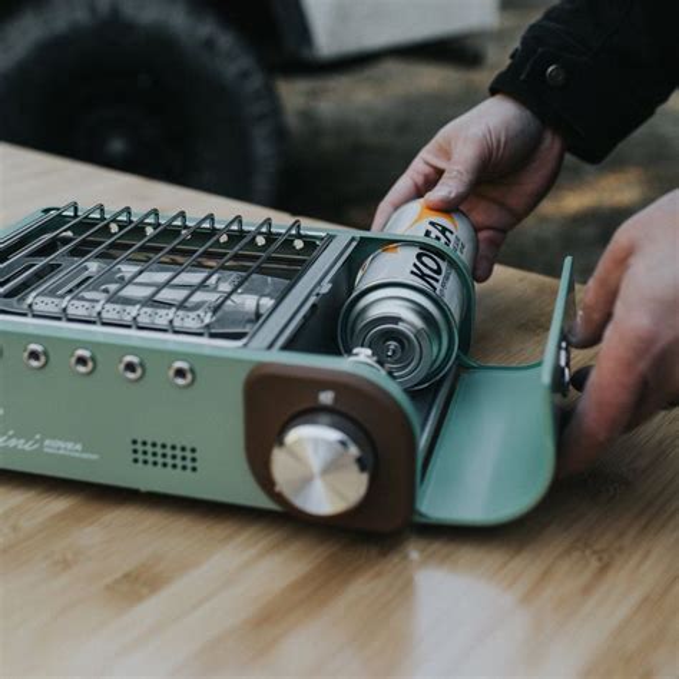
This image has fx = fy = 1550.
Question: How far is the hinged canister cover near (499, 436) from where the picture was taken?
A: 84.2 cm B: 44.9 cm C: 158.2 cm D: 297.0 cm
Answer: A

Question: what is distance of the metal grate bar near (153, 258) to the camera
A: 178.9 cm B: 88.8 cm
Answer: B

Question: How far from the camera would you say pixel (609, 583) is?
A: 52.4 cm B: 34.9 cm C: 23.2 cm D: 78.9 cm
Answer: D

Question: Is the separation between the silver control knob near (323, 464) and the camera under 48 cm?
A: Yes B: No
Answer: B

